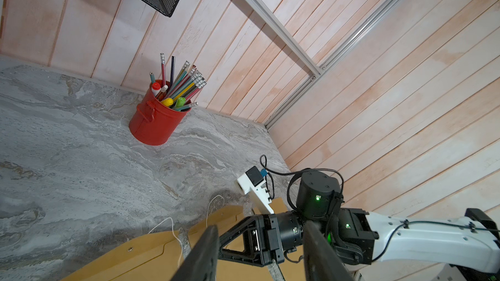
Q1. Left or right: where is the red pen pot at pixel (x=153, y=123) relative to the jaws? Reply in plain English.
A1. To reach the red pen pot, the hand has to go left.

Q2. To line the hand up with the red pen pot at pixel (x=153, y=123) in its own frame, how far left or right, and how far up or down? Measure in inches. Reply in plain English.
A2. Aligning the claw with the red pen pot at pixel (x=153, y=123) in the gripper's own frame takes 9.1 inches left and 3.5 inches down.

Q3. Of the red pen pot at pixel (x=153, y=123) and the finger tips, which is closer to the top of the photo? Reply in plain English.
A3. The red pen pot at pixel (x=153, y=123) is nearer the top of the photo than the finger tips.

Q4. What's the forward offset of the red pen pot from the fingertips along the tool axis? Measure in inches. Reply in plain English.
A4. The approach depth from the fingertips to the red pen pot is about 11.7 inches.

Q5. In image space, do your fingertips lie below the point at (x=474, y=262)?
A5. No.

